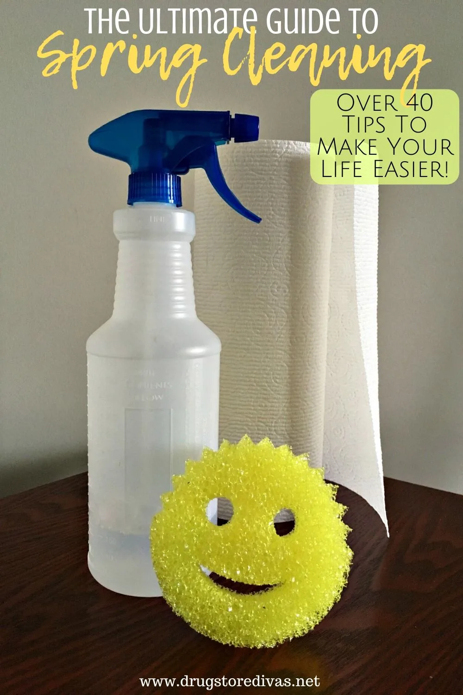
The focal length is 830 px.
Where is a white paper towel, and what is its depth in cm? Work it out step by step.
Pixel: (296, 310)
Edges: (257, 143), (384, 521)
Size in pixels = √((384 - 257)² + (521 - 143)²) = 399 px
Physical size ≈ 25.8 cm
Distance = focal length × physical size / size in pixels = 830 × 25.8 / 399 = 53.7 cm
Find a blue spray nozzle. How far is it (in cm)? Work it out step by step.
Pixel: (173, 150)
Edges: (91, 147), (257, 139)
Size in pixels = √((257 - 91)² + (147 - 139)²) = 166 px
Physical size ≈ 9.2 cm
Distance = focal length × physical size / size in pixels = 830 × 9.2 / 166 = 46.0 cm
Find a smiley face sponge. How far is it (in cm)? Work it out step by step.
Pixel: (250, 545)
Edges: (234, 445), (267, 645)
Size in pixels = √((267 - 234)² + (645 - 445)²) = 203 px
Physical size ≈ 10.3 cm
Distance = focal length × physical size / size in pixels = 830 × 10.3 / 203 = 42.1 cm
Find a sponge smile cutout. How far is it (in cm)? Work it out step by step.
Pixel: (237, 584)
Edges: (201, 569), (280, 585)
Size in pixels = √((280 - 201)² + (585 - 569)²) = 81 px
Physical size ≈ 4.6 cm
Distance = focal length × physical size / size in pixels = 830 × 4.6 / 81 = 47.1 cm
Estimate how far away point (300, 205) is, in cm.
52.6
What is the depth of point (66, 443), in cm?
69.7
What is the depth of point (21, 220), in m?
0.65
